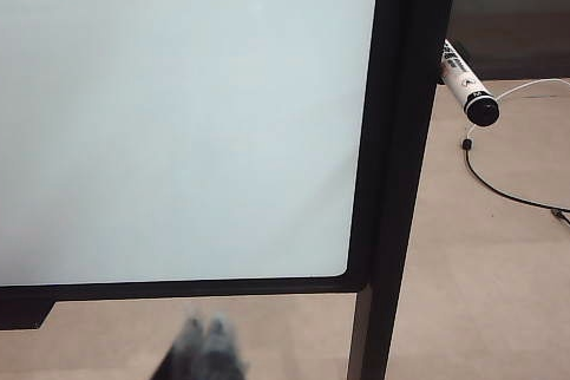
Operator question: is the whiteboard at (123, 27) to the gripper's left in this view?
Yes.
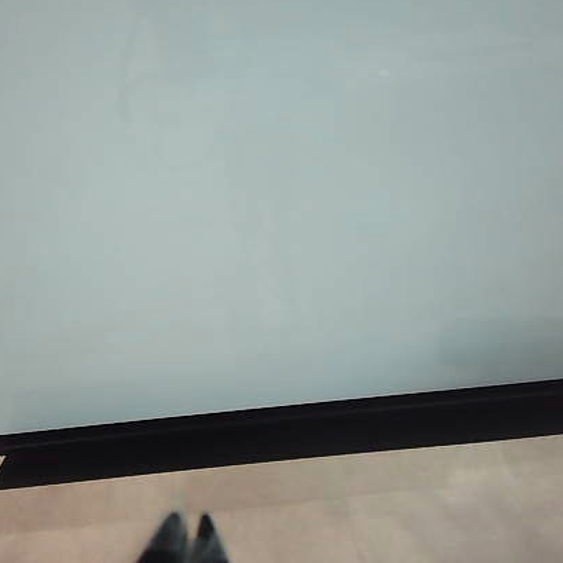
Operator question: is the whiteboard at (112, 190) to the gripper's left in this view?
Yes.
